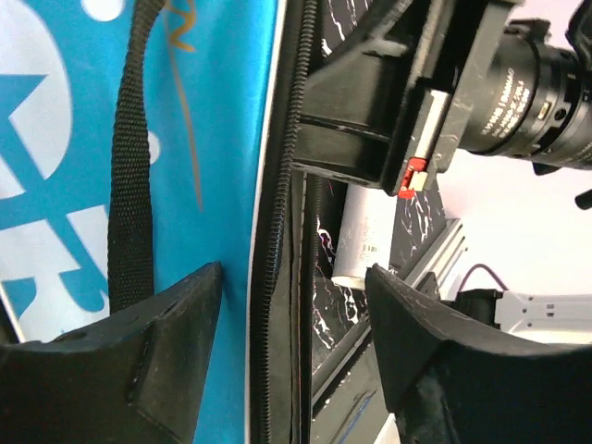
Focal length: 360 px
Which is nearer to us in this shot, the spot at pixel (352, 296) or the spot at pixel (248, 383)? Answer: The spot at pixel (248, 383) is closest.
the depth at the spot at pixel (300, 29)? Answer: The depth is 12.4 cm.
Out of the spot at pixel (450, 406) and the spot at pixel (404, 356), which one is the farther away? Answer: The spot at pixel (404, 356) is the farther one.
